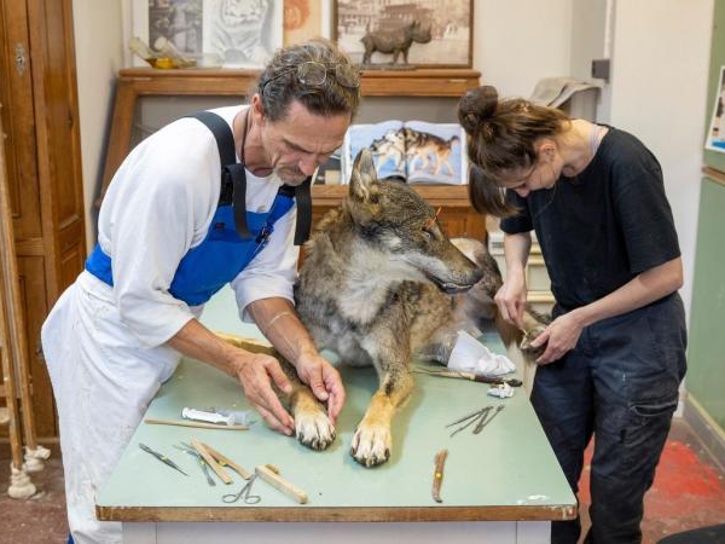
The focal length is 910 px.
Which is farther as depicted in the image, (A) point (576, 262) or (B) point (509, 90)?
(B) point (509, 90)

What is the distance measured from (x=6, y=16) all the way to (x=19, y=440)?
1729mm

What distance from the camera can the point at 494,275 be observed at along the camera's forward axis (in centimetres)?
318

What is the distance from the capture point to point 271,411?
2056 mm

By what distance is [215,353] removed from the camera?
6.88ft

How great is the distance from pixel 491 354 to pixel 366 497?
0.84 metres

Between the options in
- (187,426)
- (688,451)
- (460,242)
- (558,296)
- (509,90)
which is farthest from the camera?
(509,90)

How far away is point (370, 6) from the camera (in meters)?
4.76

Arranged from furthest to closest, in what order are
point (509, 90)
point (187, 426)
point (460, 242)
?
point (509, 90) > point (460, 242) > point (187, 426)

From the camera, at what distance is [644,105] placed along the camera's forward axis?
4183 millimetres

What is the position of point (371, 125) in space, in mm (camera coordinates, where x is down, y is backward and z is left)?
(-735, -4535, -45)

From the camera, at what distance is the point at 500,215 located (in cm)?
249

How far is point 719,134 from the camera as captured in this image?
12.8ft

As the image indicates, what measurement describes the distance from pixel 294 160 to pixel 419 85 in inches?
107

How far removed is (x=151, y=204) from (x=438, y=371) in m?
0.96

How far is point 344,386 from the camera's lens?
239 cm

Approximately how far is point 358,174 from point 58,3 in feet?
7.53

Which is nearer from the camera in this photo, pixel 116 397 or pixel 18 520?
pixel 116 397

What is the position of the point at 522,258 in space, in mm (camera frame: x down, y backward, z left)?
(-42, -2753, -487)

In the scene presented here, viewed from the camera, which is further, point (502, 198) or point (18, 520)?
point (18, 520)

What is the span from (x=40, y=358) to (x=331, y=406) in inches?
90.7

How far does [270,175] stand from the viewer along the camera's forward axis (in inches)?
84.0

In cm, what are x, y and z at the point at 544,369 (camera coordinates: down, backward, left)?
(28, -262, -53)
